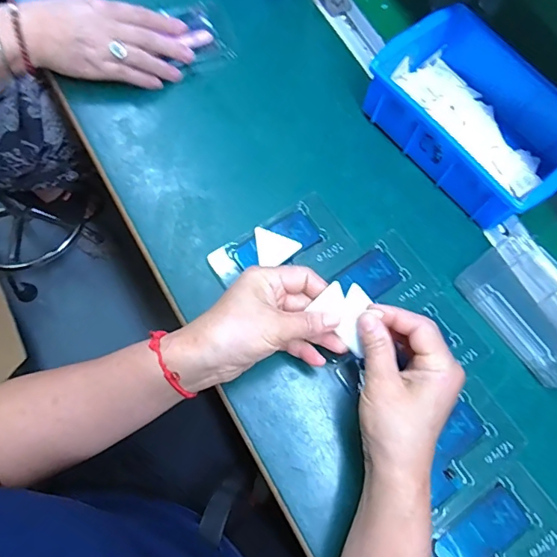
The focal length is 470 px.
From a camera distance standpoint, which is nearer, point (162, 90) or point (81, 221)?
point (162, 90)

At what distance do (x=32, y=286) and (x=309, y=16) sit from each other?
3.001 feet

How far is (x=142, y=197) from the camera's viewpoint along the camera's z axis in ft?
1.504

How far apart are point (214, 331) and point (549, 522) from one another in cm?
31.8

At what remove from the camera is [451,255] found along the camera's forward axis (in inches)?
17.87

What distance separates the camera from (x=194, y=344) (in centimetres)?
33.6

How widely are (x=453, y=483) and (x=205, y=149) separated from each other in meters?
0.387

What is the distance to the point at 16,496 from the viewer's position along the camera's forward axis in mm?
269

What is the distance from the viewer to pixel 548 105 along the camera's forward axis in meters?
0.471

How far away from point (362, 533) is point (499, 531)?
5.40 inches

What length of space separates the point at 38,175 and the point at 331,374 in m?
0.592

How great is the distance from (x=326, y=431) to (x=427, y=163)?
274 millimetres

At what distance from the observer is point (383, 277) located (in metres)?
0.440

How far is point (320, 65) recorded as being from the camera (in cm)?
53.5

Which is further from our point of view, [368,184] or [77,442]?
[368,184]

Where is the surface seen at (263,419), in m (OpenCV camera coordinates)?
(-0.013, 0.123, 0.407)

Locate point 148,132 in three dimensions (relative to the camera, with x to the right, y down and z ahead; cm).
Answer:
(-13.3, -14.9, 48.9)

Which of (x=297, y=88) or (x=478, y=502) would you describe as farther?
(x=297, y=88)

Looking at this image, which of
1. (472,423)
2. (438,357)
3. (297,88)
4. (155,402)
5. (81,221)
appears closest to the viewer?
(438,357)

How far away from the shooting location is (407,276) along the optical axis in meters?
0.440

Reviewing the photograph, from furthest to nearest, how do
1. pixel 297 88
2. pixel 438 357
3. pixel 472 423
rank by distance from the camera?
pixel 297 88
pixel 472 423
pixel 438 357

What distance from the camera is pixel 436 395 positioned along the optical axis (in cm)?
31.1

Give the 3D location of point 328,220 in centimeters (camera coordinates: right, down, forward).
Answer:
(4.9, -5.7, 46.0)
